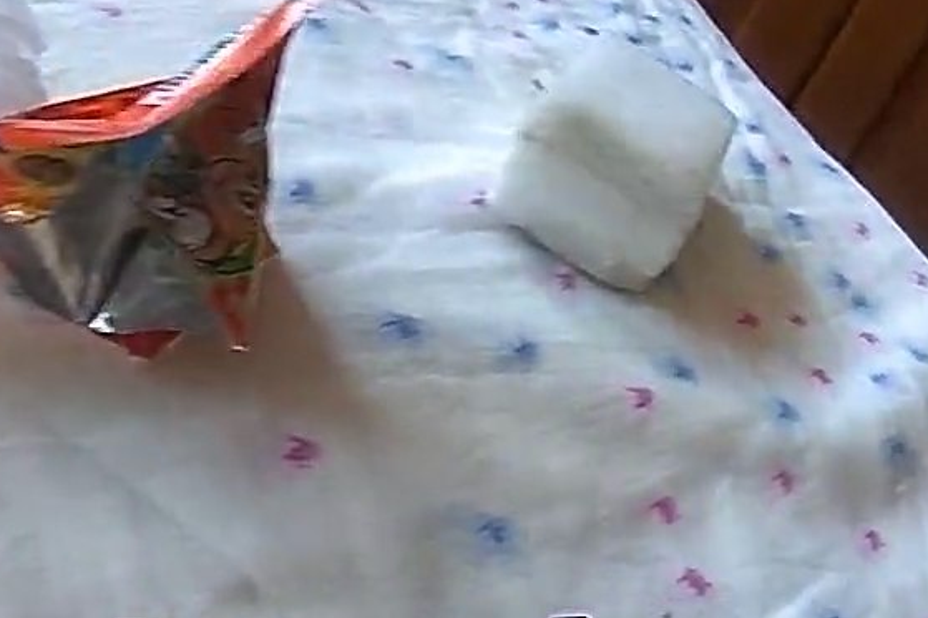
### To centre the crumpled orange snack wrapper in the shot, which way should the camera pan, right or left?
Left

### If your gaze crosses the photo side to side and lands on the crumpled orange snack wrapper earlier than the white foam block at (613, 161), which edge is it heading toward, right or left?
Right

